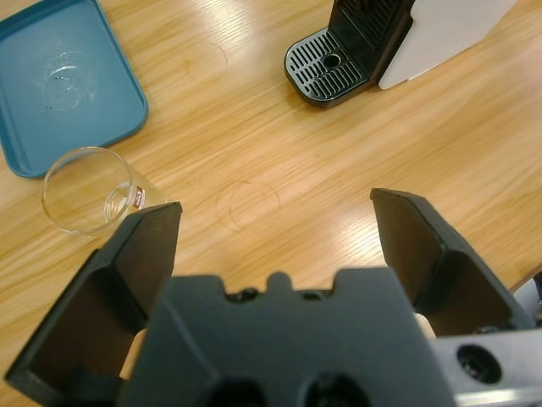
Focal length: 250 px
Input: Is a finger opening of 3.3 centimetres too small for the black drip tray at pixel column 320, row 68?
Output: yep
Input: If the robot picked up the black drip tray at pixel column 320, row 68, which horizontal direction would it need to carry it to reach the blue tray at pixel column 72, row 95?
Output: left
